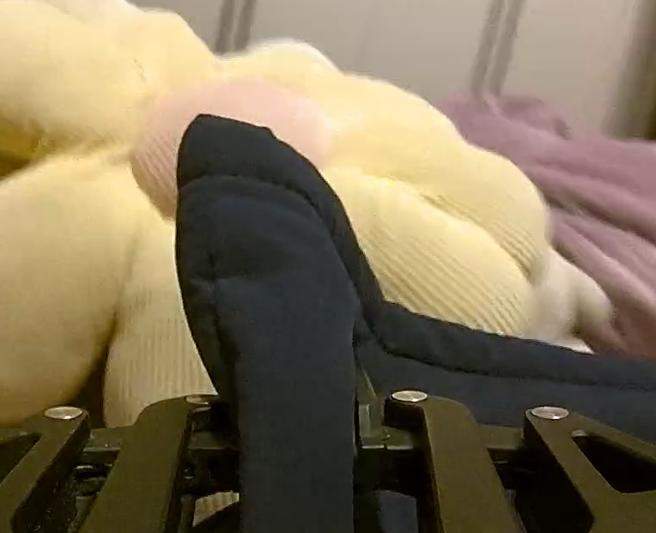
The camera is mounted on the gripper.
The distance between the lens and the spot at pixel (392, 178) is 45 cm.
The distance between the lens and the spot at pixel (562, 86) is 194 cm.
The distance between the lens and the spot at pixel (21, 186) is 40 cm.
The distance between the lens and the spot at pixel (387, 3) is 185 cm.
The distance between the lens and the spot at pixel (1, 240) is 38 cm.
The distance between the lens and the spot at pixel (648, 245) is 69 cm.
